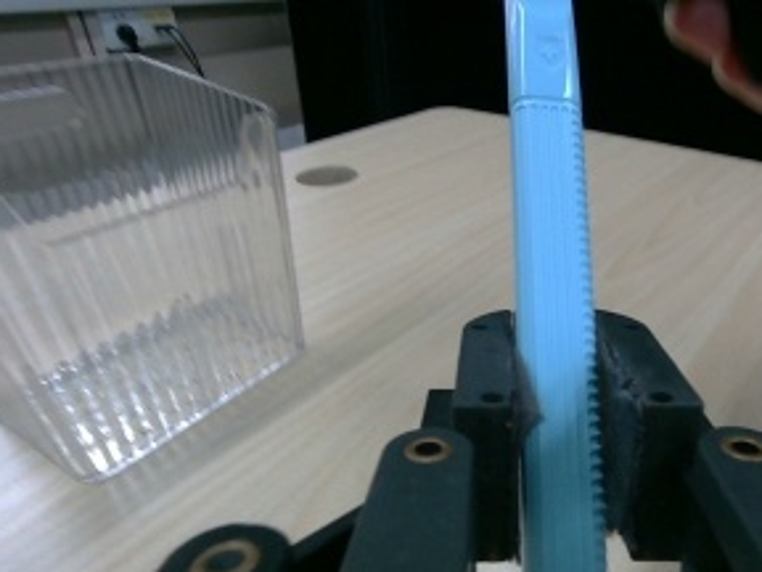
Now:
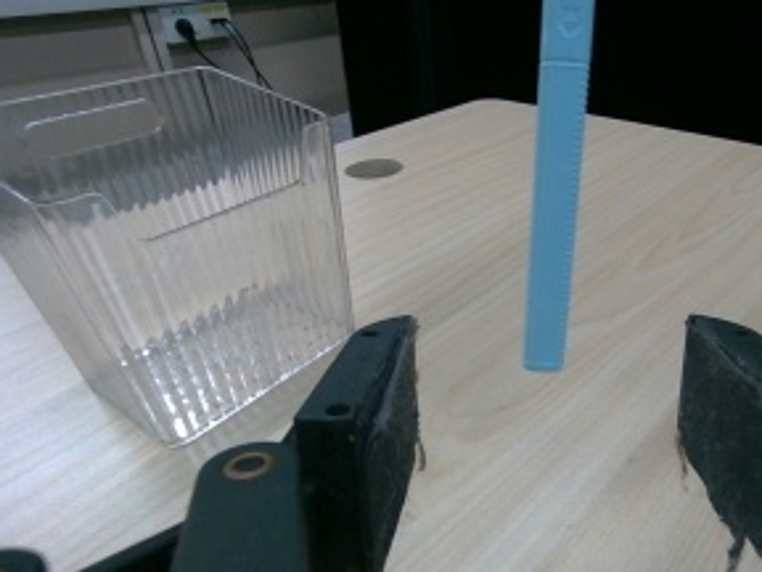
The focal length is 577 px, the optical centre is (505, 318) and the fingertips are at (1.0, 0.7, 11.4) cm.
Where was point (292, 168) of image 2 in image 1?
[232, 164]
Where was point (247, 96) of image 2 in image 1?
[181, 88]
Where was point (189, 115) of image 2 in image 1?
[114, 109]
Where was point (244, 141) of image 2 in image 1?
[178, 137]
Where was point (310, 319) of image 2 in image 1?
[254, 334]
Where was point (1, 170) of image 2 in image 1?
out of view
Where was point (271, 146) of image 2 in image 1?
[208, 142]
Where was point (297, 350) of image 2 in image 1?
[239, 369]
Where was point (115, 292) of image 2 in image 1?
[17, 309]
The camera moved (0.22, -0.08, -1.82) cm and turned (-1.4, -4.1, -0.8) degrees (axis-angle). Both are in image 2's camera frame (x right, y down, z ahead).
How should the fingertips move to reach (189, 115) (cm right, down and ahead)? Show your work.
Match in image 1: (114, 109)
Lens distortion: small
With the camera's turn undone = (114, 109) rotated by (1.4, 4.1, 0.8) degrees = (171, 98)
Parallax in x = 171 - 189 = -18 px
Pixels from centre = 171 - 505 = -334 px
Depth = (focal length * move right - pixels from centre * move ahead) / parallax = (577 * 0.22 - (-334) * (-1.82)) / (-18) = (126.94 - 607.88) / (-18) = -480.94 / (-18) = 26.7 cm
Right of the camera: about -14.8 cm
Down from the camera: about -9.5 cm
Offset = (right, down, depth) - fingertips = (-14.8, -9.5, 26.7) - (1.0, 0.7, 11.4) = (-15.8, -10.2, 15.3) cm
Would the fingertips close on that exact spot? no
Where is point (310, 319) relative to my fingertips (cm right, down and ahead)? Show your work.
Match in image 1: (254, 334)
Lens distortion: small
With the camera's turn undone = (254, 334) rotated by (1.4, 4.1, 0.8) degrees = (302, 317)
Parallax in x = 302 - 310 = -8 px, too small to triangulate
Depth by eye: about 25.8 cm
Right of the camera = (x - centre x) * depth / focal length = (310 - 505) * 25.8 / 577 = -8.7 cm
Down from the camera = (y - centre y) * depth / focal length = (319 - 318) * 25.8 / 577 = 0.0 cm
Offset = (right, down, depth) - fingertips = (-8.7, 0.0, 25.8) - (1.0, 0.7, 11.4) = (-9.7, -0.7, 14.4) cm
Would the fingertips close on that exact spot? no
